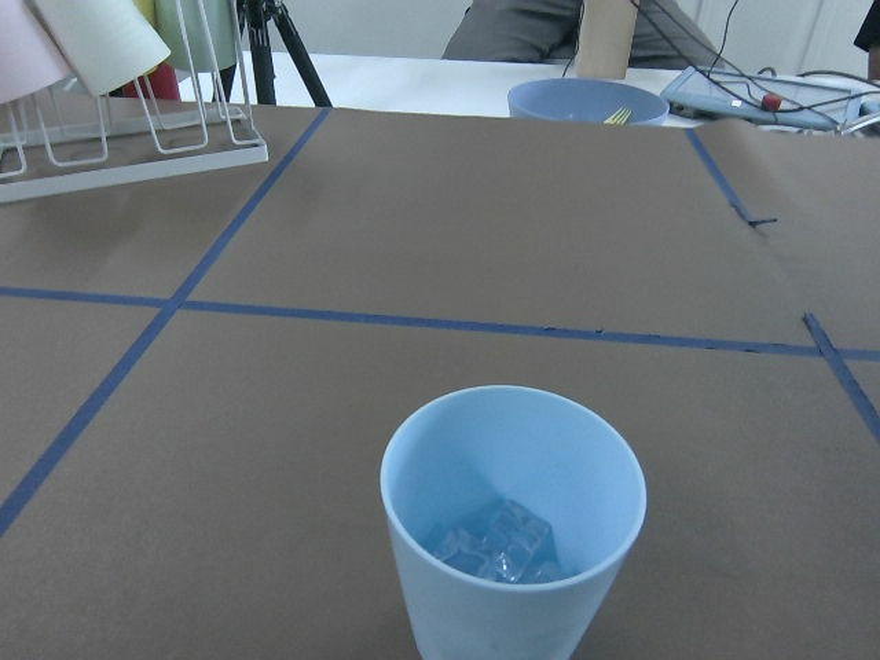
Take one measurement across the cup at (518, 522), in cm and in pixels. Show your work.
True size ≈ 7.2 cm
Edges: (388, 522), (641, 522)
Size in pixels = 641 − 388 = 253 px
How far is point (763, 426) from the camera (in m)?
0.326
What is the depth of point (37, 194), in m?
0.523
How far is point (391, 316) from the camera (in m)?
0.397
